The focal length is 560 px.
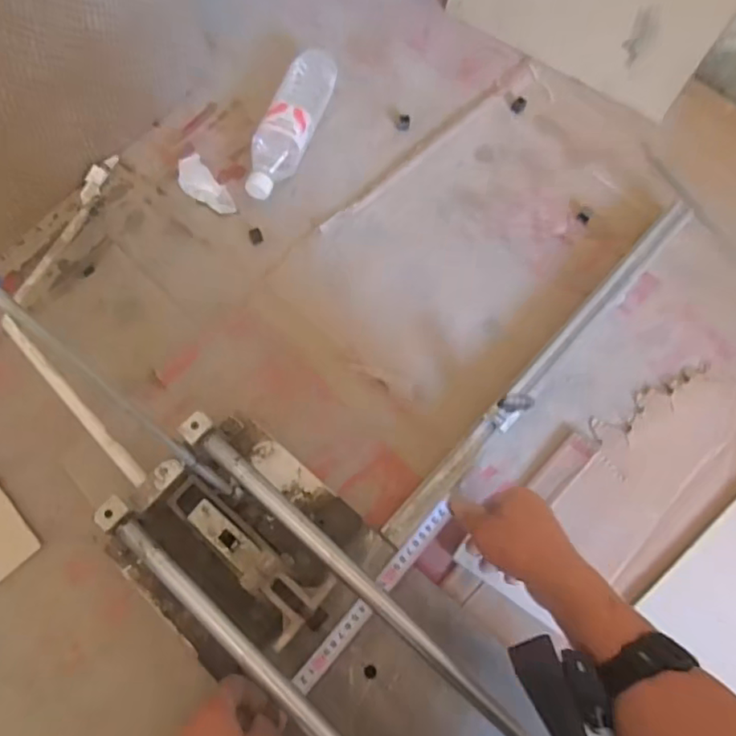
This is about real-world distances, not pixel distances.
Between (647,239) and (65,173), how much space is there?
712mm

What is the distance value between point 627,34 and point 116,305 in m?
0.71

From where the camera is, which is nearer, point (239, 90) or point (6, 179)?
point (6, 179)

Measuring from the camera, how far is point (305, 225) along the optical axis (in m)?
0.70

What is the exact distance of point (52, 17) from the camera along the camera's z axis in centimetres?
57.0

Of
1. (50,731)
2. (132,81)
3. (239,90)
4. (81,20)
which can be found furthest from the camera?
(239,90)

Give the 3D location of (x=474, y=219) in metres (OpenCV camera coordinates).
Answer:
(0.127, -0.186, 0.722)

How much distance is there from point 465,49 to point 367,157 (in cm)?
25.5

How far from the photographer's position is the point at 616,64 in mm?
756

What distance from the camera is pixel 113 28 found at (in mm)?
634

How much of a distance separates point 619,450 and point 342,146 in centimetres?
50.6

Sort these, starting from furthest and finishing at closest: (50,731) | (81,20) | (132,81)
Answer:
(132,81)
(81,20)
(50,731)

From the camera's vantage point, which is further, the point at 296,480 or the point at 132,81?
the point at 132,81

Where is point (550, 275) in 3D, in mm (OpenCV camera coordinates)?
(212, -111, 701)

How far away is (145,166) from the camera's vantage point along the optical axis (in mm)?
725

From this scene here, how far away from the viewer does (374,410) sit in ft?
2.11

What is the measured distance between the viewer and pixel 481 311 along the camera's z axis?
0.68m

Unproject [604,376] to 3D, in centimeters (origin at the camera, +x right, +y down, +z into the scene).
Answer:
(25.9, 0.9, 66.5)

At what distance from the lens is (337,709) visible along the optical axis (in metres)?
0.50

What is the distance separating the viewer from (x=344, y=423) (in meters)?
0.64

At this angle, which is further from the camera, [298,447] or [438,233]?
[438,233]

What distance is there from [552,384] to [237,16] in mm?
640

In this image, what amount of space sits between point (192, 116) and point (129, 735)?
746 mm
